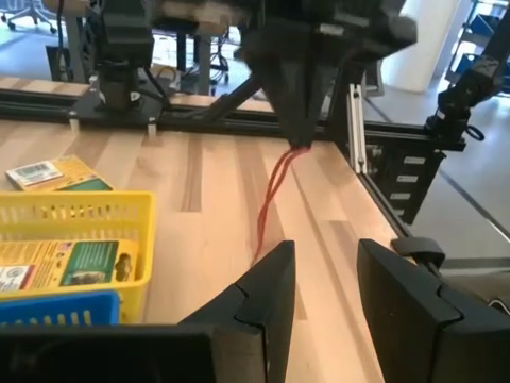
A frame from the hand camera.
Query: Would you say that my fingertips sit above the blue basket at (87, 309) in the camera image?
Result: yep
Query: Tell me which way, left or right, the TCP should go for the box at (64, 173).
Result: left
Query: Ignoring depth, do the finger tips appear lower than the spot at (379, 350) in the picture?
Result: nope
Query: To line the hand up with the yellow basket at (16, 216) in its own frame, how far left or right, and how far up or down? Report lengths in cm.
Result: 24.6 centimeters left and 5.9 centimeters down
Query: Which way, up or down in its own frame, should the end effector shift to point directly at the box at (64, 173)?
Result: down
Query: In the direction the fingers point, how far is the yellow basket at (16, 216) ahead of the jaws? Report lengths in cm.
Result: ~16.3 centimeters
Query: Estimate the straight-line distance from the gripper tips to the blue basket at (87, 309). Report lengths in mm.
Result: ~184 millimeters
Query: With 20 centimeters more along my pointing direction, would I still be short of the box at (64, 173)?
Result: yep
